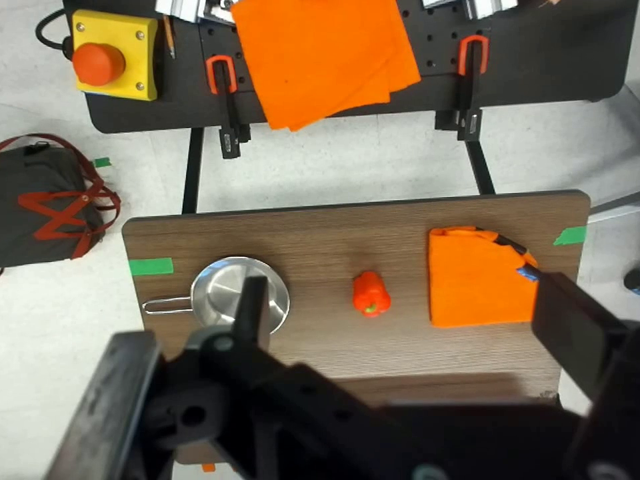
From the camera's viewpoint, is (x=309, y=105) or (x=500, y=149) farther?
(x=500, y=149)

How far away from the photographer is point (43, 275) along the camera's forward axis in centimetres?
148.4

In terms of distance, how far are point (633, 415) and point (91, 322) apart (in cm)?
167.9

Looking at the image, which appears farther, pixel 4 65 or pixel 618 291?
pixel 618 291

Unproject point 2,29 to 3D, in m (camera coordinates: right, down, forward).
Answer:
(-0.771, -0.513, 1.188)

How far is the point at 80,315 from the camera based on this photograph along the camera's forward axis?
5.068 feet

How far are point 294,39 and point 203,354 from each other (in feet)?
1.682

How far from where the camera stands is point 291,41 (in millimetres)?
557

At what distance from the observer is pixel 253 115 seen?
607 mm

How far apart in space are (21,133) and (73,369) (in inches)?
30.99

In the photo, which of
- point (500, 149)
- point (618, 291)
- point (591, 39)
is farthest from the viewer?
point (618, 291)

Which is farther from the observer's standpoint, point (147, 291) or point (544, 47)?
point (147, 291)

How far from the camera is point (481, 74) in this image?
58.2 centimetres

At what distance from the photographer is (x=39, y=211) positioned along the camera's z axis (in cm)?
124.3

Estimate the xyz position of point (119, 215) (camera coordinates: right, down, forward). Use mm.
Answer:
(-579, -71, 1412)

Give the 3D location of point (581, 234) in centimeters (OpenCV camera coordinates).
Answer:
(35.6, -0.8, 66.9)

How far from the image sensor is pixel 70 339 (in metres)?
1.580

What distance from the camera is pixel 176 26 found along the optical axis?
0.560m

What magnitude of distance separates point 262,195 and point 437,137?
50.3 centimetres

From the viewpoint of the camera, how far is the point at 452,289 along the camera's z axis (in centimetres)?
69.4

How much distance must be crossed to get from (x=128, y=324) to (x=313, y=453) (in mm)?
1613

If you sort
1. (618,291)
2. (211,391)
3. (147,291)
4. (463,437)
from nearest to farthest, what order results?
1. (463,437)
2. (211,391)
3. (147,291)
4. (618,291)

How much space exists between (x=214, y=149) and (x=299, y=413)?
1.298 m
